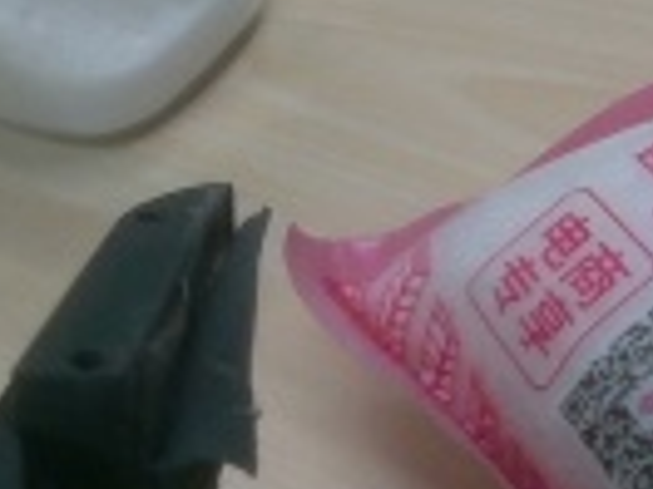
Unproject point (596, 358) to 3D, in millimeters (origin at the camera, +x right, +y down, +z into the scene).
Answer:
(34, 14, 135)

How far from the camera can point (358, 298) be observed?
0.599ft

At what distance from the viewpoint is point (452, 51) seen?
254 mm

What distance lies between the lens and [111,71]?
0.254 m

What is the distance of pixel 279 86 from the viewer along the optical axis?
10.37 inches

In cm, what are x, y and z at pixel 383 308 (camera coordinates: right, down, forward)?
(1.0, 1.0, 17.8)

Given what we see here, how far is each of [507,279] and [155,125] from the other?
0.451 ft

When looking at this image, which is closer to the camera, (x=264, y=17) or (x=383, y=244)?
(x=383, y=244)

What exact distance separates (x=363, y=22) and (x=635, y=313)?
0.512ft

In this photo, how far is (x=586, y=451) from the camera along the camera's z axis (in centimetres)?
13.2

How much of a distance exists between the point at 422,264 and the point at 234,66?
0.120 metres

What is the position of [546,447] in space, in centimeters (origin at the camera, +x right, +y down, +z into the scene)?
(2.9, 2.6, 14.1)

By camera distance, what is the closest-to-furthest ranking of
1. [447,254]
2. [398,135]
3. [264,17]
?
1. [447,254]
2. [398,135]
3. [264,17]

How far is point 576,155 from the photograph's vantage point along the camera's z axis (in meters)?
0.162

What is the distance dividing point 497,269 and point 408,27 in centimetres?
12.6

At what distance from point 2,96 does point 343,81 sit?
0.083 meters

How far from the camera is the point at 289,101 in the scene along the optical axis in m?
0.258

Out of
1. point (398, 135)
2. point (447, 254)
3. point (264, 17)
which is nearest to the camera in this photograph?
point (447, 254)

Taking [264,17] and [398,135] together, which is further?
[264,17]

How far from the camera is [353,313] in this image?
17.9 centimetres

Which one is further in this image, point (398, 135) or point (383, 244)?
point (398, 135)

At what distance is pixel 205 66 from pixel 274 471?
0.388 ft

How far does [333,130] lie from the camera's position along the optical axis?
0.246 metres
